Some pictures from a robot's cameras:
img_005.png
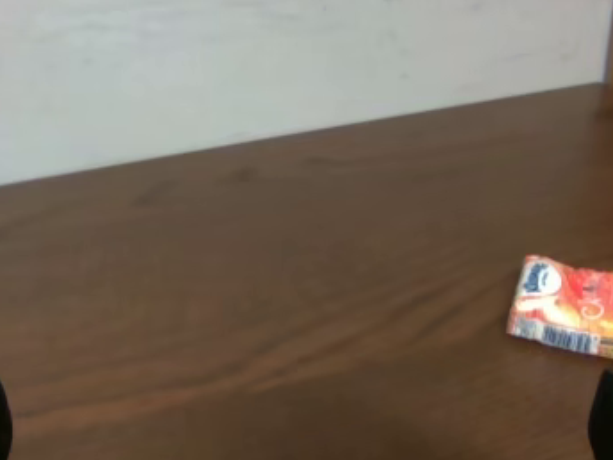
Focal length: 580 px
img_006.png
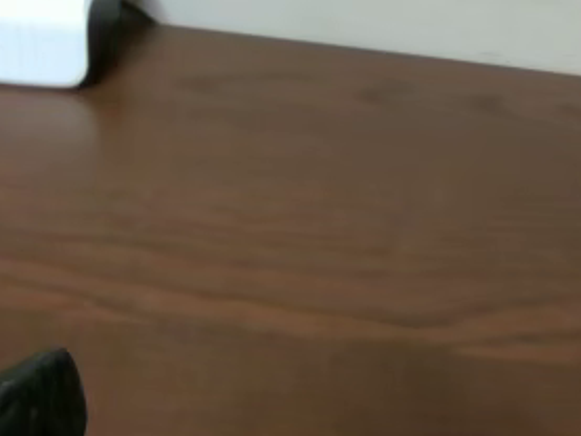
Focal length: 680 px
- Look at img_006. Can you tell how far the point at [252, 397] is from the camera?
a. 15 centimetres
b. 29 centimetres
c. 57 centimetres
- b. 29 centimetres
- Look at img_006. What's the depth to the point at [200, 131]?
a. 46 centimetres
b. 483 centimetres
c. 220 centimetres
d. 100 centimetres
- a. 46 centimetres
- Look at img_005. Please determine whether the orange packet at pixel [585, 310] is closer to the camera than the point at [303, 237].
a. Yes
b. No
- a. Yes
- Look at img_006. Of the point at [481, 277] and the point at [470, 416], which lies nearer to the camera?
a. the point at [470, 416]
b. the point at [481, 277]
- a. the point at [470, 416]
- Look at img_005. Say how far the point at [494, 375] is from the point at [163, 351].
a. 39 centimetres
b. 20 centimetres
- b. 20 centimetres
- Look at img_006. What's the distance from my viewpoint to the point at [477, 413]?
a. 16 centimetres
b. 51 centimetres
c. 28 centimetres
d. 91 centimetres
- c. 28 centimetres
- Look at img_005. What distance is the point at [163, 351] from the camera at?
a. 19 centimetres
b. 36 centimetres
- b. 36 centimetres
